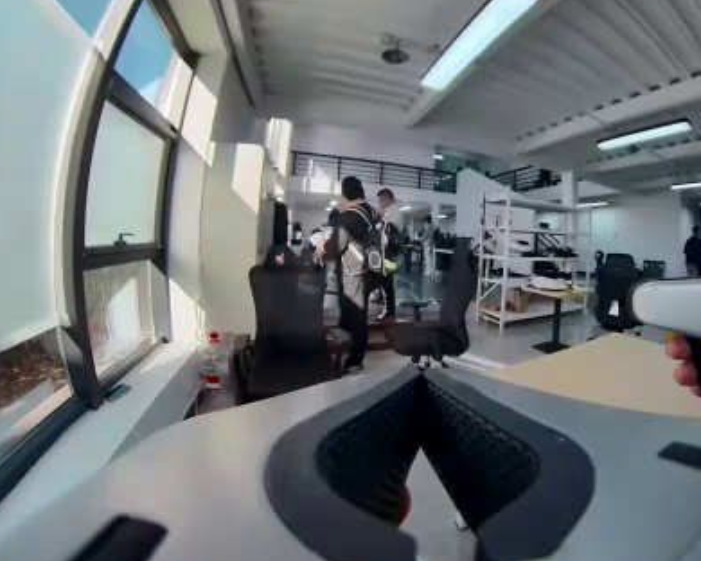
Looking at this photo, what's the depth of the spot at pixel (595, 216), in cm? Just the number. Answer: 381.1
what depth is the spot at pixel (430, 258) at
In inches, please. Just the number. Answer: 209.1
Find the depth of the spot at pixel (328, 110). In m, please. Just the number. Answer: 2.833
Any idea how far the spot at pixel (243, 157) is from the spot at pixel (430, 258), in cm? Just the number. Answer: 423.9
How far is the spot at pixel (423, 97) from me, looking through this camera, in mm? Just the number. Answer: 2409
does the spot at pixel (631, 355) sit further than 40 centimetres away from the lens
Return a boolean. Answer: true
